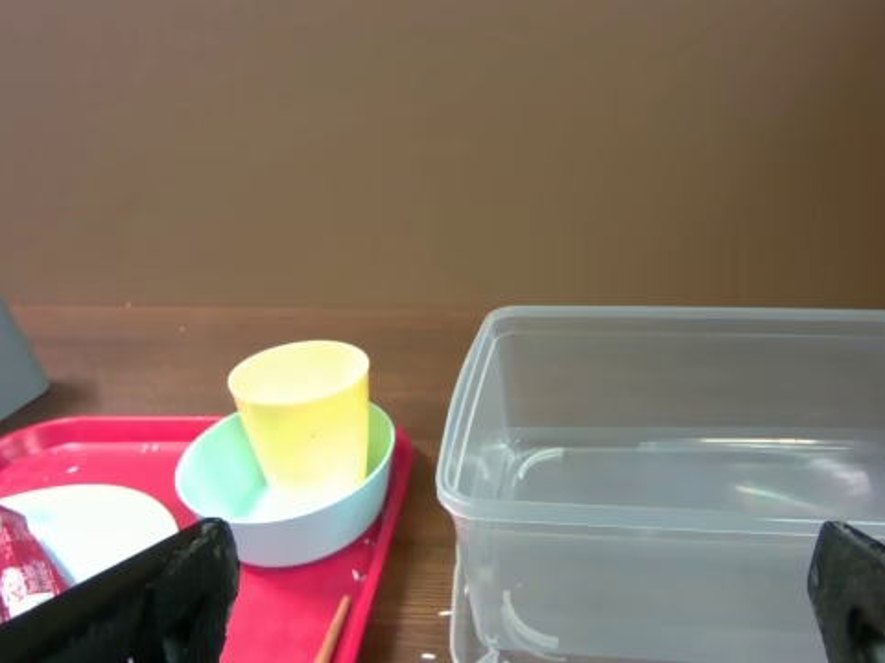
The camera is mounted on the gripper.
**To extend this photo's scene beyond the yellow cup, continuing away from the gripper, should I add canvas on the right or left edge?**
left

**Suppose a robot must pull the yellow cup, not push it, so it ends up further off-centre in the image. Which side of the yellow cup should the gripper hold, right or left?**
left

